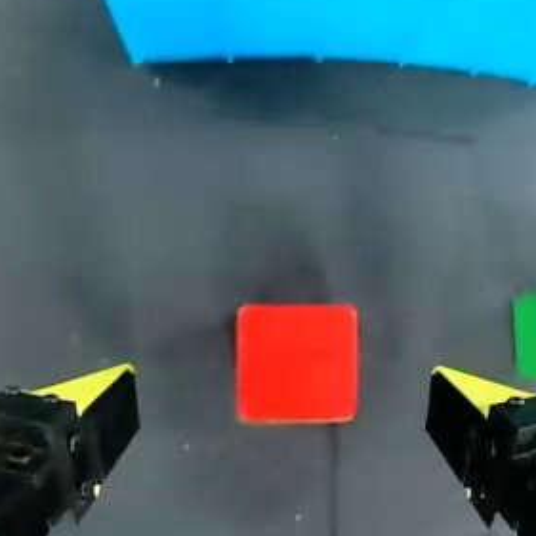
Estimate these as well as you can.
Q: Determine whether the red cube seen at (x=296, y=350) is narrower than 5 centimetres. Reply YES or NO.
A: YES.
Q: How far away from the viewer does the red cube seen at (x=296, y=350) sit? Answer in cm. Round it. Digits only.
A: 9
